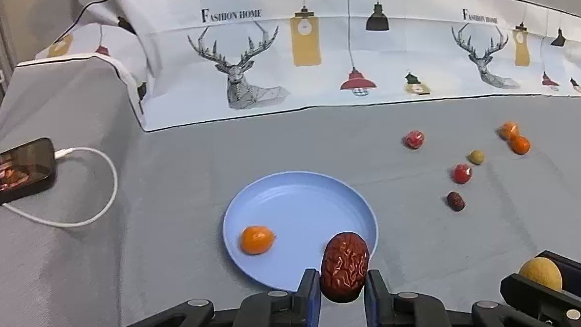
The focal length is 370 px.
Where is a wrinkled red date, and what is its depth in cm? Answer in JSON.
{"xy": [345, 261], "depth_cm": 15.0}
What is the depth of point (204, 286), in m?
0.407
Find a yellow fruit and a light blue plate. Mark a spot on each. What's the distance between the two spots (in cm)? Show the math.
Yellow fruit: pixel (541, 270), depth ≈ 17.5 cm
Light blue plate: pixel (306, 208), depth ≈ 50.7 cm
Gap across the image ≈ 16.1 cm
Depth gap = 50.7 − 17.5 = 33.2 cm
Straight-line distance = √(gap across the image² + depth gap²) = √(16.1² + 33.2²) = 36.9 cm
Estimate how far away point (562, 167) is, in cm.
66.0
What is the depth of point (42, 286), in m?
0.226
